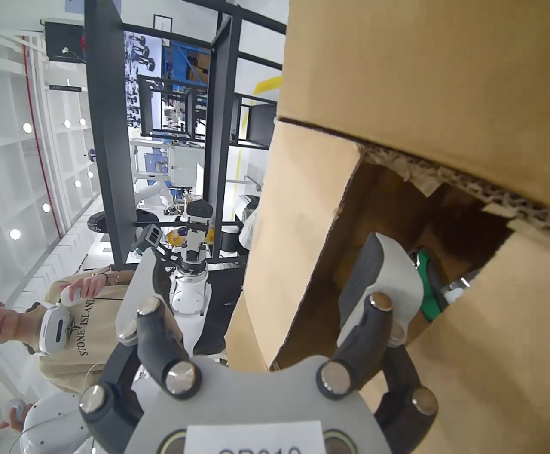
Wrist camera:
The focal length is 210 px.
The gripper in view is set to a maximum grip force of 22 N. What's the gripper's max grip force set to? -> The maximum grip force is set to 22 N.
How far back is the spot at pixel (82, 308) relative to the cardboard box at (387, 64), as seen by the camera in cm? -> Approx. 62.5 centimetres
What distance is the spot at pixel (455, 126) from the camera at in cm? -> Approx. 6.6 centimetres
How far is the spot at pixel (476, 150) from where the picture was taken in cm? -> Approx. 6.2 centimetres
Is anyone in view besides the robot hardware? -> Yes, a person in a tan top is on the left side.
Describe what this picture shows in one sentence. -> A two-jaw gripper is reaching into an open brown box with something green inside, with a person and robot equipment in a bright workspace behind it.
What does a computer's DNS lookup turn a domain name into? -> An IP address
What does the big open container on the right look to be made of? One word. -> Cardboard
